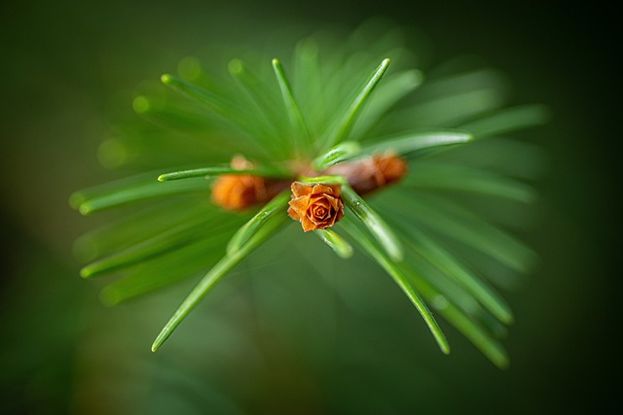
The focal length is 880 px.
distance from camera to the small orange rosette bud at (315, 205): 0.09 metres
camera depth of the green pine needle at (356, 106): 0.10 metres
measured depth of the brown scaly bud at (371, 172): 0.11 metres
